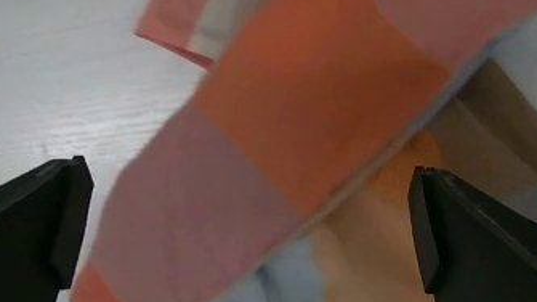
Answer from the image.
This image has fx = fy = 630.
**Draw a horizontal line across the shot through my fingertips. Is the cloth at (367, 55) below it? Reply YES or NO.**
NO

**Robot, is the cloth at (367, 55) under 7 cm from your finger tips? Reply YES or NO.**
NO

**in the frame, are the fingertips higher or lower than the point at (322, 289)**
higher

